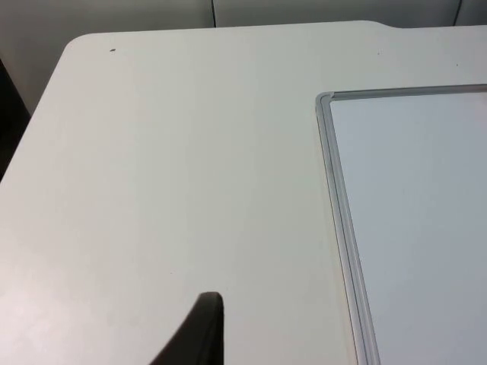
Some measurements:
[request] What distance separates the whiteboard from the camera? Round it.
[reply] 52 centimeters
